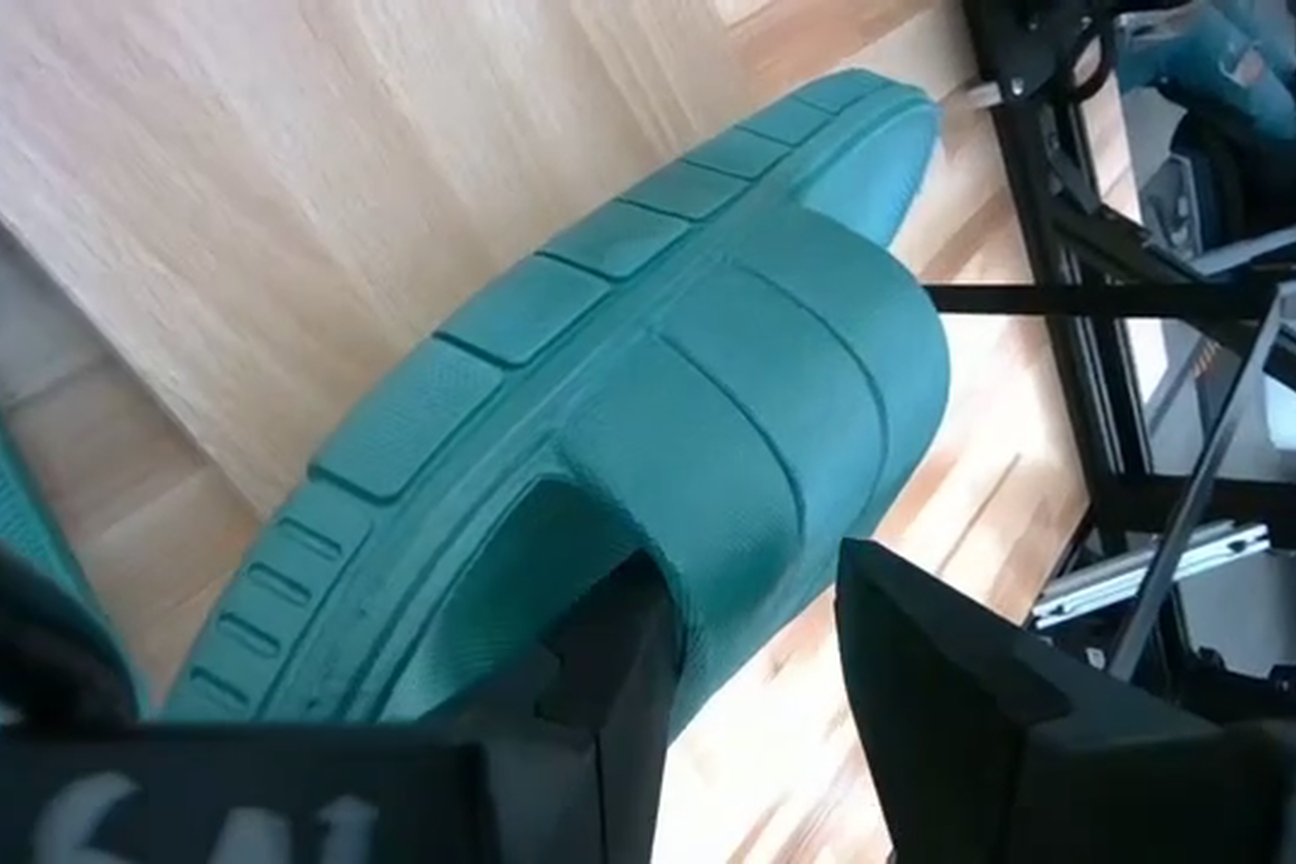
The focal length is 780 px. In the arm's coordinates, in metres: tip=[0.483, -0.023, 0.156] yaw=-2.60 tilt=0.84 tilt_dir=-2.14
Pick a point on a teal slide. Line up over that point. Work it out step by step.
Teal slide: at (642, 409)
Going straight down, the gripper lands at: (763, 574)
Gap right in the image ≈ -0.011 m
Gap up in the image ≈ 0.023 m
Image right, in the arm's axes = (cos(yaw), sin(yaw)) = (cos(-2.60), sin(-2.60)) = (-0.857, -0.516)
Image up, in the arm's axes = (-sin(yaw), cos(yaw)) = (0.516, -0.857)
Move = gap right × image right + gap up × image up = -0.011 × (-0.857, -0.516) + 0.023 × (0.516, -0.857) = (0.021, -0.014) m
New position = tip + move = (0.483, -0.023) + (0.021, -0.014) = (0.504, -0.037) m
Length of the move = √(0.021² + (-0.014)²) = 0.025 m
Lined up already (within 0.02 m)? 0.025 ≥ 0.02, so no
